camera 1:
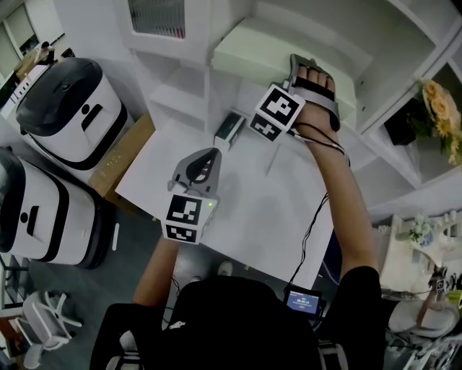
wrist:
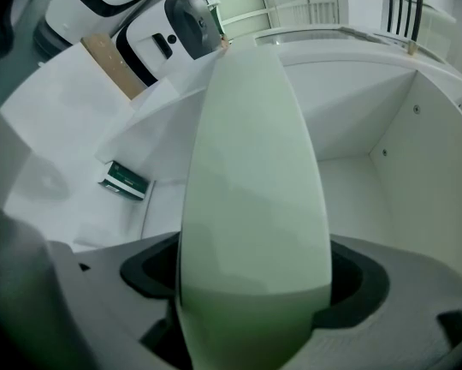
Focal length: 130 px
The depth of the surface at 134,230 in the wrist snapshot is 43 centimetres.
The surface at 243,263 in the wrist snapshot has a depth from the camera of 7 centimetres.
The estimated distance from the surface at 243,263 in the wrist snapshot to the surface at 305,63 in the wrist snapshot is 20 centimetres.
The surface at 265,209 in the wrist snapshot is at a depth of 8 centimetres.
